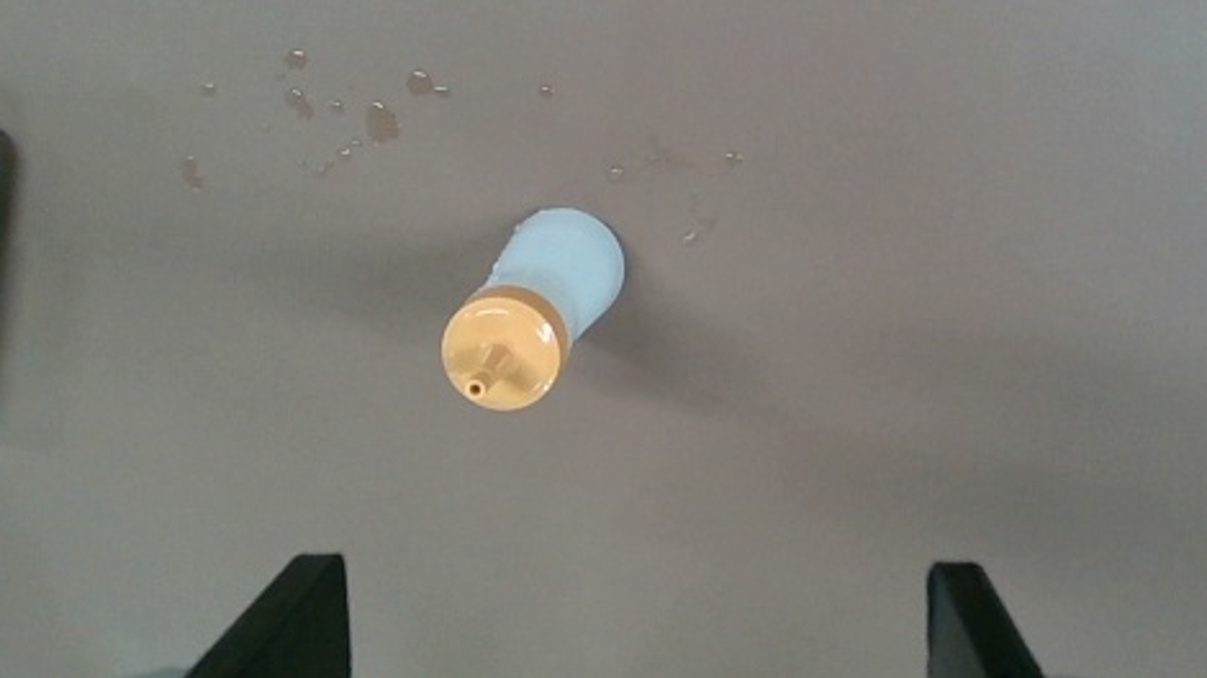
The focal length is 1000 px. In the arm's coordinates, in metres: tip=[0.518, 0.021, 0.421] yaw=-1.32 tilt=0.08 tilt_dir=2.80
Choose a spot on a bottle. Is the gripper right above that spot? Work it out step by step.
Bottle: at (561, 268)
Spot straight below the gripper: (719, 189)
Error right in the picture: about -0.078 m
Error up in the picture: about -0.025 m
Picture right, in the arm's axes = (cos(yaw), sin(yaw)) = (cos(-1.32), sin(-1.32)) = (0.248, -0.969)
Picture up, in the arm's axes = (-sin(yaw), cos(yaw)) = (0.969, 0.248)
Move = error right * picture right + error up * picture up = -0.078 * (0.248, -0.969) + (-0.025) * (0.969, 0.248) = (-0.044, 0.069) m
Target = tip + move = (0.518, 0.021) + (-0.044, 0.069) = (0.474, 0.090) m
Length of the move = sqrt((-0.044)^2 + 0.069^2) = 0.082 m
Lined up (within 0.02 m)? 0.082 >= 0.02, so no
